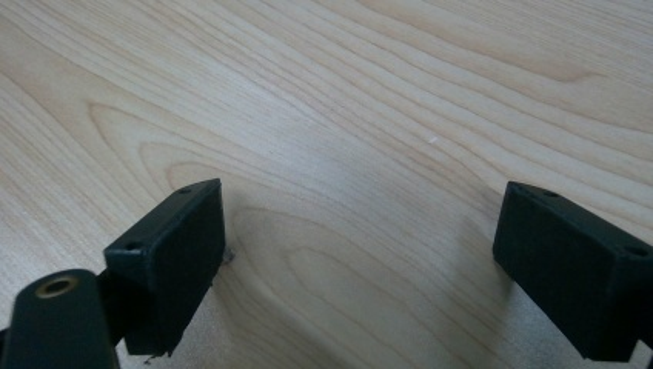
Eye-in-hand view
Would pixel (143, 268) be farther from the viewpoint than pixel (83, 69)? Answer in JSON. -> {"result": false}
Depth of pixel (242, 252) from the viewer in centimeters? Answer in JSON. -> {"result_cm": 10.3}
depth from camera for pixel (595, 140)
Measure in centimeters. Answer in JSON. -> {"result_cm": 11.9}
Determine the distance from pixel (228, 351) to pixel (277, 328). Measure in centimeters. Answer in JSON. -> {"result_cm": 1.4}
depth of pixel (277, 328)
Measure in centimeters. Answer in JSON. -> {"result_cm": 9.3}
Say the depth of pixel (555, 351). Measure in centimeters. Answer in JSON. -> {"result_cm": 9.0}
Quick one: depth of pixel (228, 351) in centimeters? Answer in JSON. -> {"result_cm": 9.1}
